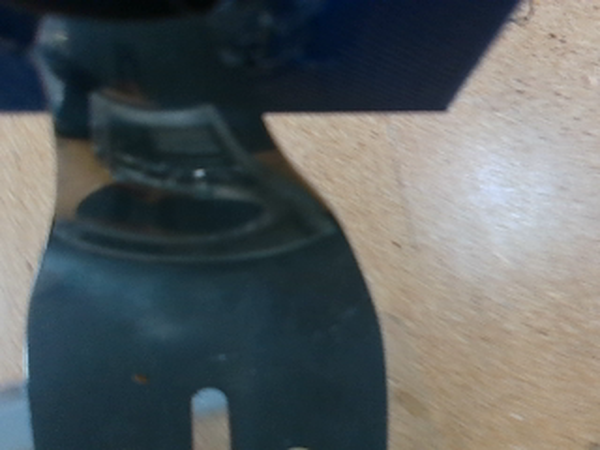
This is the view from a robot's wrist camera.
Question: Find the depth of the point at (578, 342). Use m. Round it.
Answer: 0.29 metres

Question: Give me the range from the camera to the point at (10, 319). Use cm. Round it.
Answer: 31 centimetres

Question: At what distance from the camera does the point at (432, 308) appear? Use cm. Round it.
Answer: 29 centimetres

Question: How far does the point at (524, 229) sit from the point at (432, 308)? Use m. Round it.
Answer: 0.06 metres

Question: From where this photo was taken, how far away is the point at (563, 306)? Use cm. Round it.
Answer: 29 centimetres

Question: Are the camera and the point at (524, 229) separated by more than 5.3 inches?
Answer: yep

